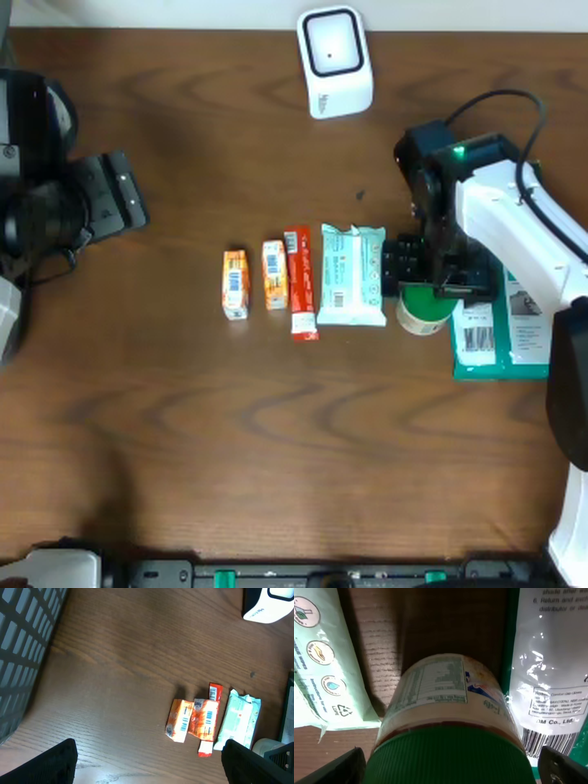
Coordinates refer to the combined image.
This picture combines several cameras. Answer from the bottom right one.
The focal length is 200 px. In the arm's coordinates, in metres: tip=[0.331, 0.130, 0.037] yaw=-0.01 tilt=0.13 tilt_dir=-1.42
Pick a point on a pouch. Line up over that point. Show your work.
Pouch: at (547, 738)
Where the gripper would land: (448, 722)
Gap right in the picture ≈ 0.069 m
Gap up in the picture ≈ -0.017 m
Picture right, in the arm's axes = (cos(yaw), sin(yaw)) = (cos(-0.01), sin(-0.01)) = (1.000, -0.010)
Picture up, in the arm's axes = (-sin(yaw), cos(yaw)) = (0.010, 1.000)
Move = gap right × picture right + gap up × picture up = 0.069 × (1.000, -0.010) + (-0.017) × (0.010, 1.000) = (0.069, -0.018) m
Goal = tip + move = (0.331, 0.130) + (0.069, -0.018) = (0.400, 0.112) m
Length of the move = √(0.069² + (-0.018)²) = 0.071 m
Lined up before the move (within 0.02 m)? 0.071 ≥ 0.02, so no
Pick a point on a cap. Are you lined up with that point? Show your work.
Cap: at (445, 765)
Where the gripper would land: (448, 722)
Gap right in the picture ≈ 0.000 m
Gap up in the picture ≈ 0.035 m (measured parallel to the ground, though from here the point appears below the landing spot)
Picture right, in the arm's axes = (cos(yaw), sin(yaw)) = (cos(-0.01), sin(-0.01)) = (1.000, -0.010)
Picture up, in the arm's axes = (-sin(yaw), cos(yaw)) = (0.010, 1.000)
Move = gap right × picture right + gap up × picture up = 0.000 × (1.000, -0.010) + 0.035 × (0.010, 1.000) = (0.000, 0.035) m
Goal = tip + move = (0.331, 0.130) + (0.000, 0.035) = (0.331, 0.165) m
Length of the move = √(0.000² + 0.035²) = 0.035 m
Lined up (within 0.02 m)? 0.035 ≥ 0.02, so no
